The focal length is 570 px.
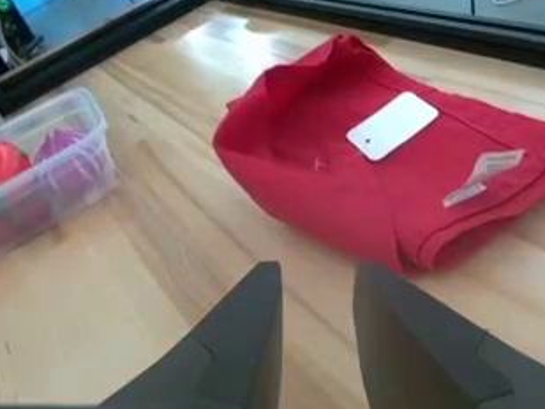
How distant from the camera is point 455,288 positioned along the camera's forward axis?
0.864 feet

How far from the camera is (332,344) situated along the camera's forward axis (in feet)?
0.866

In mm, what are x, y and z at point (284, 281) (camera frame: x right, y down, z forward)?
(6, 40, 305)

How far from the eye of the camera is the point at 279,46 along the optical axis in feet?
1.796

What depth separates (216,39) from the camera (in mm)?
625

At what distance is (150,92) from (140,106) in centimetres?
2.7

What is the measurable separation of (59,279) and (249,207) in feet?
0.441

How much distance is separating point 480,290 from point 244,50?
1.280 feet

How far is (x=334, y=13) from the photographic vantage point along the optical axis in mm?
547

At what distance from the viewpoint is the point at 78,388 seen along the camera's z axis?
0.970ft

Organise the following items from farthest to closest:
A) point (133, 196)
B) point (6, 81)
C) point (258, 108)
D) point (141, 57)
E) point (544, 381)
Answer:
point (6, 81), point (141, 57), point (133, 196), point (258, 108), point (544, 381)

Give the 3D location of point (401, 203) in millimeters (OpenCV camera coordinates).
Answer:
(65, -1, 289)

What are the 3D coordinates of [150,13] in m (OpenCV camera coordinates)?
(-0.159, -0.250, 0.735)

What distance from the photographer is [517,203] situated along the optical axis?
10.43 inches

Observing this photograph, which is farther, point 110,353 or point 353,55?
point 353,55

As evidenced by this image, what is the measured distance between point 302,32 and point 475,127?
0.905 feet

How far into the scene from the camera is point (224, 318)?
8.0 centimetres

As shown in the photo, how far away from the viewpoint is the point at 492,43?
40.0 centimetres

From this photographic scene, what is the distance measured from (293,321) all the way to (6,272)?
0.233 metres

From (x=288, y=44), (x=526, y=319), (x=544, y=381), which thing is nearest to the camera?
(x=544, y=381)

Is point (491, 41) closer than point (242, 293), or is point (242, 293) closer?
point (242, 293)

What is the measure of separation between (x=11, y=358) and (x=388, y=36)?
37.6cm

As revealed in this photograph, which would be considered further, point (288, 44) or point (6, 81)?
point (6, 81)
